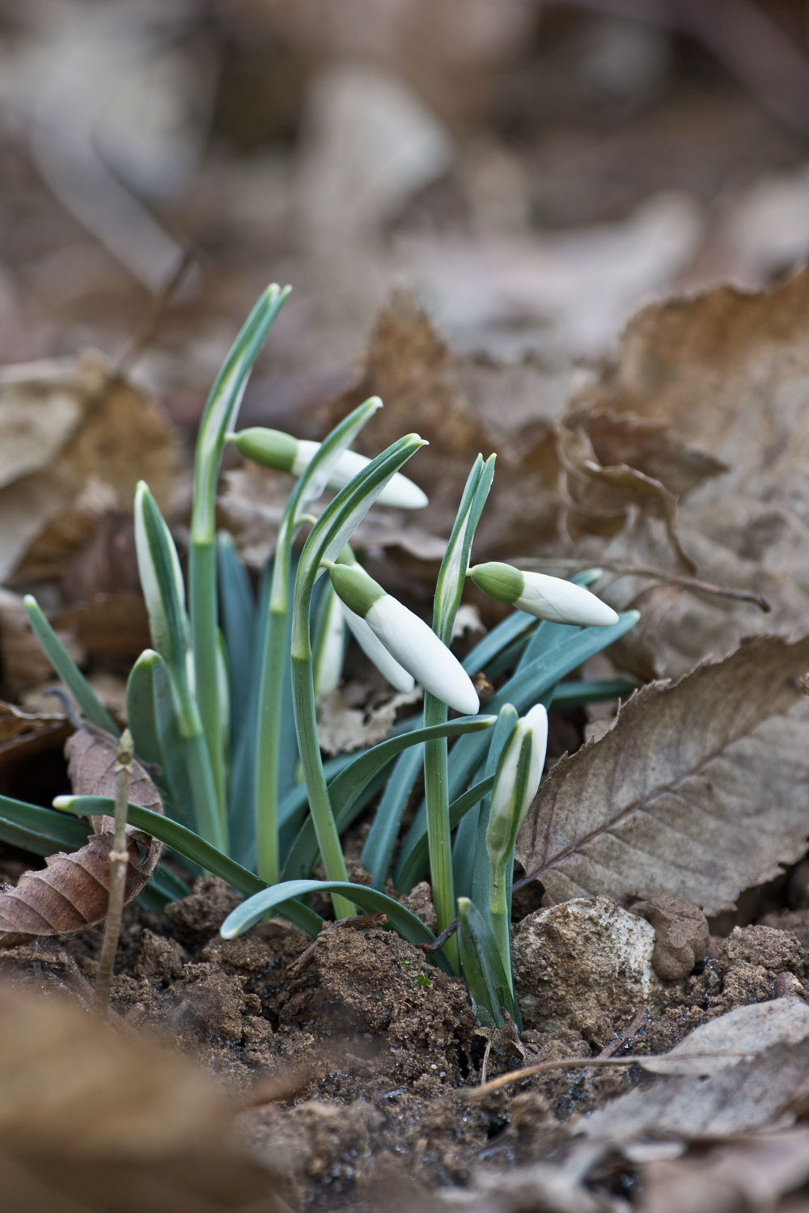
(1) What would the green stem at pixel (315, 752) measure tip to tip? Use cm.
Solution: 5 cm
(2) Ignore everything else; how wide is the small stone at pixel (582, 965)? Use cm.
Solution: 2 cm
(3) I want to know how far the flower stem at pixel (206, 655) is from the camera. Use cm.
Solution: 26 cm
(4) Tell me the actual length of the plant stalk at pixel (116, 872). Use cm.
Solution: 4 cm
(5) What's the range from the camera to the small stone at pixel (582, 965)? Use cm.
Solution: 24 cm
